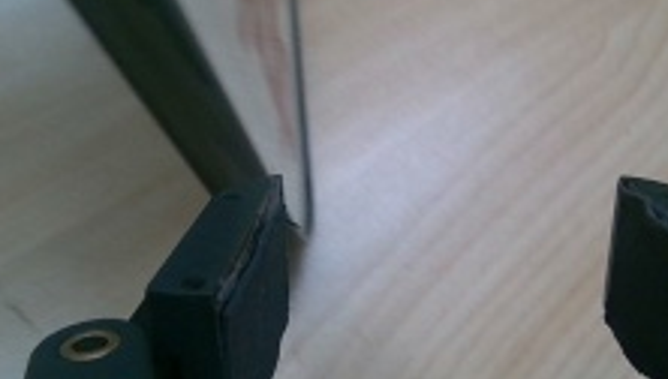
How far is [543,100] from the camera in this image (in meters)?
0.217

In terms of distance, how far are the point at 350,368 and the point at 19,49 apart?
0.130m

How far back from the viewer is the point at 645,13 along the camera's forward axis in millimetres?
247

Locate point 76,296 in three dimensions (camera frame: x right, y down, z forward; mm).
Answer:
(-63, 26, 164)

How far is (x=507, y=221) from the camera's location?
0.193m

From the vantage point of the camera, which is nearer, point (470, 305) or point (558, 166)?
point (470, 305)

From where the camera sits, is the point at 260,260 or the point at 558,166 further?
the point at 558,166

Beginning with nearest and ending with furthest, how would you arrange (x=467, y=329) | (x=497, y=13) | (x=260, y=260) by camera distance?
(x=260, y=260), (x=467, y=329), (x=497, y=13)

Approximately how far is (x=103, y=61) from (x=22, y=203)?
0.049m

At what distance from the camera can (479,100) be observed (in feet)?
0.698

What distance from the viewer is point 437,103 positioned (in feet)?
0.687

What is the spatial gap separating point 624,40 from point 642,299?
0.178 m

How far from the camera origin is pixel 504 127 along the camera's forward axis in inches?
8.22

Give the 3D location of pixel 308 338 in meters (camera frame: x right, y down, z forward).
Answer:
(-0.006, 0.038, 0.167)

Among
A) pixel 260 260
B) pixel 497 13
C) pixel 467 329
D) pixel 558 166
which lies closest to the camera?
pixel 260 260

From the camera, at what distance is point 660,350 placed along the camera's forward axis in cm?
8.3

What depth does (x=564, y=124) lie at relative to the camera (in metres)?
0.214

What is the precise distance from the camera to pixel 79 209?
0.573ft

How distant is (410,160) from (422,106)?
0.021m

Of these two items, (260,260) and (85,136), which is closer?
(260,260)

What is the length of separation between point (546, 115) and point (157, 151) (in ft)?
0.405

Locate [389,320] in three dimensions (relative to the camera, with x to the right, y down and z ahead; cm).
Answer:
(1.5, 3.5, 17.3)

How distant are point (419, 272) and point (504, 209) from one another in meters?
0.035
